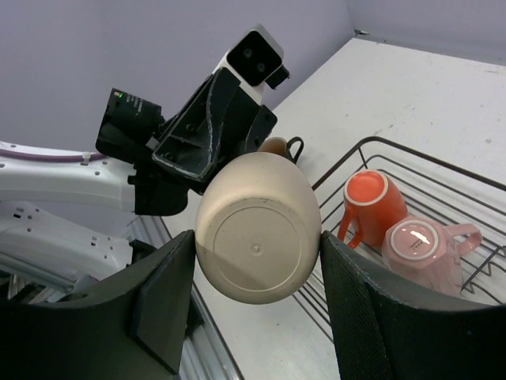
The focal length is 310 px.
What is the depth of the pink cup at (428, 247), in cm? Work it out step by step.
Physical size ≈ 8.1 cm
Endpoints: (388, 230), (459, 260)
Size in pixels = √((459 - 388)² + (260 - 230)²) = 77 px
Depth = focal length · physical size / size in pixels = 310 · 8.1 / 77 = 32.6 cm
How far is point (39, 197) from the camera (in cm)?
36.4
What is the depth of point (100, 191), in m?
0.37
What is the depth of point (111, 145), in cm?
32.0
